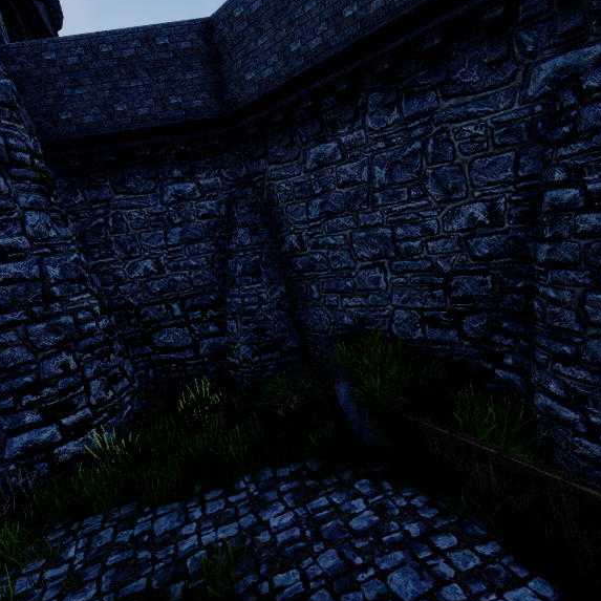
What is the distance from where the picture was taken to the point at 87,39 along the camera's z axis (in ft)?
29.3

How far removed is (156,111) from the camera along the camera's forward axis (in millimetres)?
9412

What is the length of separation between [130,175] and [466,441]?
35.7 feet

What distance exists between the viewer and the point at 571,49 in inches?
208

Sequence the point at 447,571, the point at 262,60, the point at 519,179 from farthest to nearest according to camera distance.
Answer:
the point at 262,60
the point at 519,179
the point at 447,571

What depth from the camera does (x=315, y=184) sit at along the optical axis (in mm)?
8925

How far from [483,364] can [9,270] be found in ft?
34.0

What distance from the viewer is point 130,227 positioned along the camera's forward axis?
10382mm

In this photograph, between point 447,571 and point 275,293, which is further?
point 275,293

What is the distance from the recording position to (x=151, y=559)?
5072 mm

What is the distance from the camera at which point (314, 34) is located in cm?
735

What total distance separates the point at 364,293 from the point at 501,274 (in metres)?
3.20

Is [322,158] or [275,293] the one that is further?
[275,293]

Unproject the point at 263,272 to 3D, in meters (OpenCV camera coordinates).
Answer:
(-1.09, -0.86, 9.97)

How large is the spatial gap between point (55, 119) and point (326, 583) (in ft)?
39.9

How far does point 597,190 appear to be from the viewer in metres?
4.95

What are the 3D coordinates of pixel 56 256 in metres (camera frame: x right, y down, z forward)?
(-5.69, -1.04, 7.82)

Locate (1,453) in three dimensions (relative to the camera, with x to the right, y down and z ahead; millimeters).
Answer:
(-6402, 3267, 7280)

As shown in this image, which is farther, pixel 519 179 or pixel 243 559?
pixel 519 179

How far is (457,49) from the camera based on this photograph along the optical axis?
620 centimetres

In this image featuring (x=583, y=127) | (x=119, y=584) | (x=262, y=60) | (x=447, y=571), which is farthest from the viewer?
(x=262, y=60)

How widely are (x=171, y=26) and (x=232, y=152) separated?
348cm

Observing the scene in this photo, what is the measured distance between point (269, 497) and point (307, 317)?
5383mm
